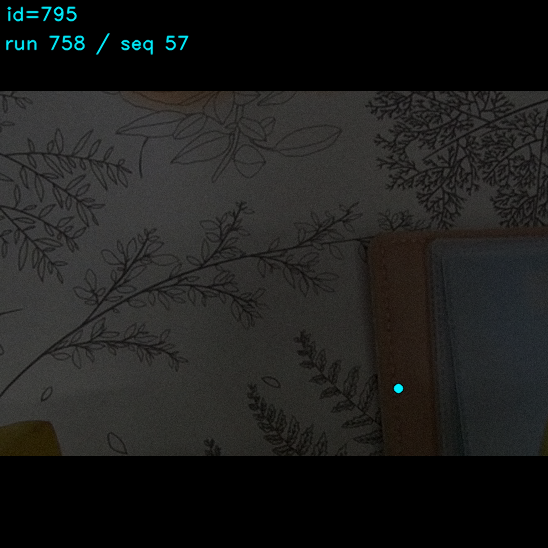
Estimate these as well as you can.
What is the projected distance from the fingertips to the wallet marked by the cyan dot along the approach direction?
roughly 3.6 centimeters

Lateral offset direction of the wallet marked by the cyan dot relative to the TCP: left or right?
right

